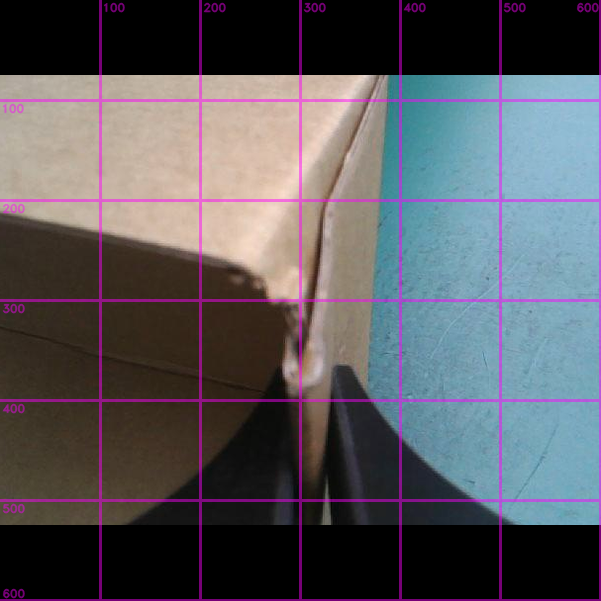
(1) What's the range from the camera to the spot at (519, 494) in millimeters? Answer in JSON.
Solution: {"value_mm": 240}
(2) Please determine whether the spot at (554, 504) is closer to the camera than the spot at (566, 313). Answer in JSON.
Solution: {"value": true}
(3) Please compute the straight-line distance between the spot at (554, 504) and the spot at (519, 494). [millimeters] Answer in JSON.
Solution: {"value_mm": 16}
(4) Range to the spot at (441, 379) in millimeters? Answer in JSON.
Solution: {"value_mm": 274}
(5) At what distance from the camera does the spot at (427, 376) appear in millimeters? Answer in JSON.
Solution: {"value_mm": 276}
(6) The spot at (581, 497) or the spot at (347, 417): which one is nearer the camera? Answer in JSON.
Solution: {"value": "spot at (347, 417)"}
